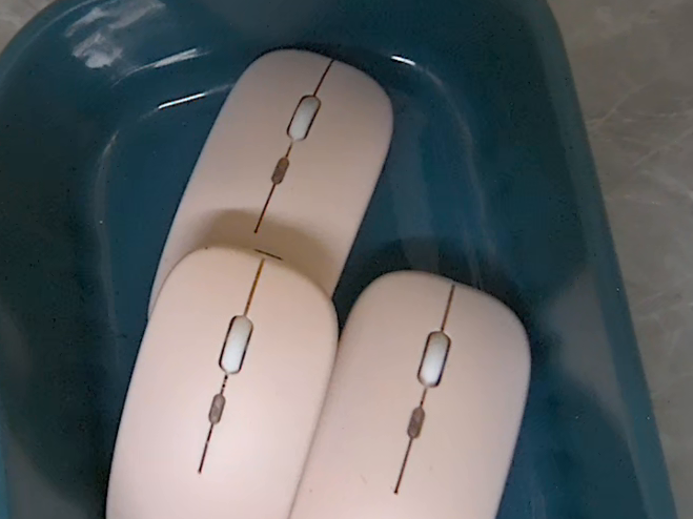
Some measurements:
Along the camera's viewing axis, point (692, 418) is 24.6 cm out.
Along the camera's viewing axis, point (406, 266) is 24.4 cm out.
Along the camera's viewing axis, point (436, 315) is 22.5 cm out.
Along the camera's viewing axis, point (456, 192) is 24.6 cm out.
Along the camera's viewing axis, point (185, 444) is 20.5 cm out.
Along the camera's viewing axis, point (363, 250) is 24.5 cm out.
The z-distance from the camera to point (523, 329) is 23.1 cm.
